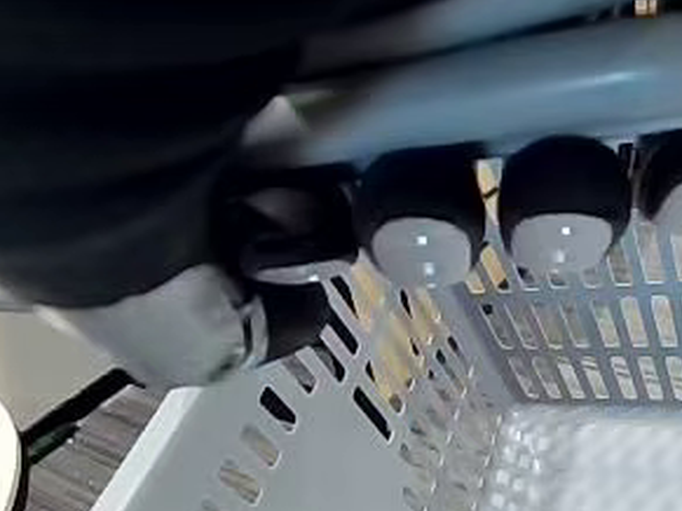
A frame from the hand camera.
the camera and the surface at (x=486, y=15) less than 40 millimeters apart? No.
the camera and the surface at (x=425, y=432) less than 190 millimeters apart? No.
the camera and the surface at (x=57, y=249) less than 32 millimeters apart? No.
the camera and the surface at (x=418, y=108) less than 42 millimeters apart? No.
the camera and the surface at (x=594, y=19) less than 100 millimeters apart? Yes.
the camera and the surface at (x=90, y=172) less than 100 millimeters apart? Yes.
